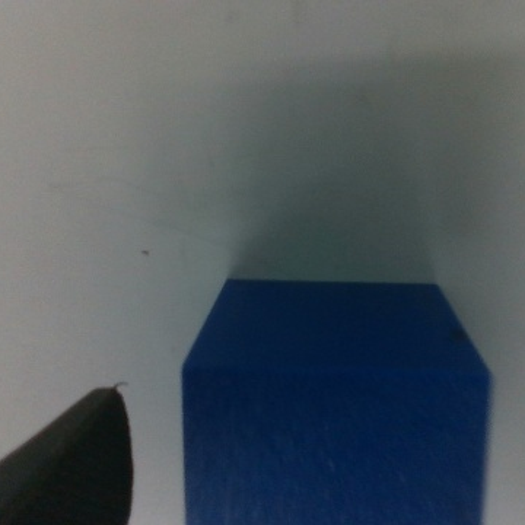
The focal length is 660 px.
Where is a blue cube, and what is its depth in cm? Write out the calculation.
Pixel: (337, 397)
Edge pixels: (183, 402), (489, 402)
Apparent size = 489 − 183 = 306 px
True size ≈ 5.1 cm
Distance = focal length × true size ÷ apparent size = 660 × 5.1 ÷ 306 = 11.0 cm
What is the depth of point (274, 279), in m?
0.158
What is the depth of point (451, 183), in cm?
15.1
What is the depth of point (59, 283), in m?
0.158
